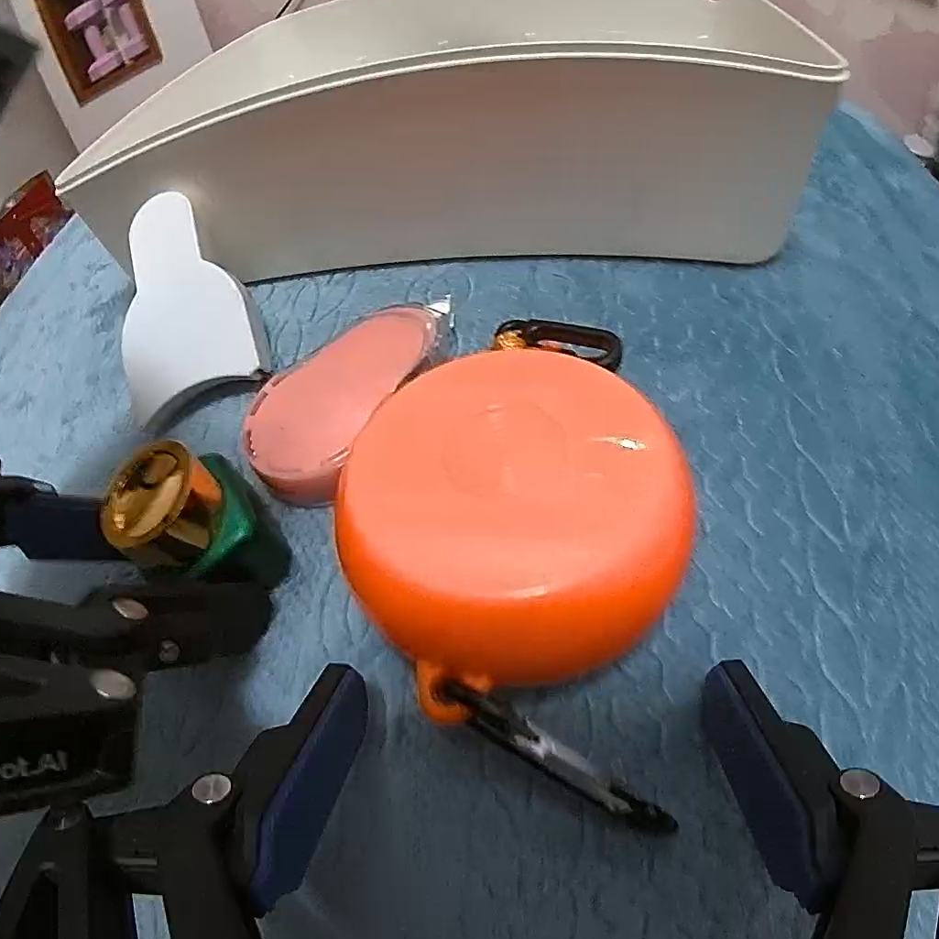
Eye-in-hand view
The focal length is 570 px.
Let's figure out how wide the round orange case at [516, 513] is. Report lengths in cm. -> 6.8 centimeters
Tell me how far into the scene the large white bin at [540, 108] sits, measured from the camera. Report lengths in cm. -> 13.1 centimeters
